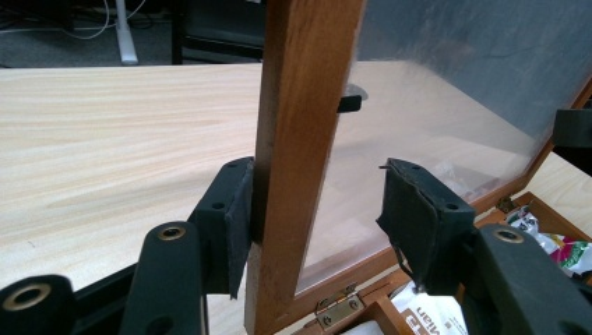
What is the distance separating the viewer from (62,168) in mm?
216

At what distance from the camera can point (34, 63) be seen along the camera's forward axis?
1.292m

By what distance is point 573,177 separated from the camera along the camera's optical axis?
407mm

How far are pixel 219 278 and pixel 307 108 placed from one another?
46 mm

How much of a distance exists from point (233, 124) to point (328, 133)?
24.5 centimetres

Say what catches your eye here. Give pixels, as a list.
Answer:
- clear pane (434, 117)

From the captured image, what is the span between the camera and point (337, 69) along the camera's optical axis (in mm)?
63

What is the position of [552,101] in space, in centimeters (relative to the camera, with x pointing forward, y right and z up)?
(19.8, 16.9, 4.4)

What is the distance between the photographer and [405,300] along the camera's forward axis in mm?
164

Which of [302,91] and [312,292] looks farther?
[312,292]

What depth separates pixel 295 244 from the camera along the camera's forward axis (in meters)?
0.090

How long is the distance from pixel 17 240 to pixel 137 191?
0.069 meters

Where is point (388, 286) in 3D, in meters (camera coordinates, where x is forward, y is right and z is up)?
(0.154, 0.047, -0.061)

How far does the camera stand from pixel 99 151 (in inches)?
9.29

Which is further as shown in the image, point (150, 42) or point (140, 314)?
point (150, 42)

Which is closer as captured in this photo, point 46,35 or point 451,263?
point 451,263

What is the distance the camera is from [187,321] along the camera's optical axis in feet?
0.149

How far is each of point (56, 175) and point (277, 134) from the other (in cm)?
22.0
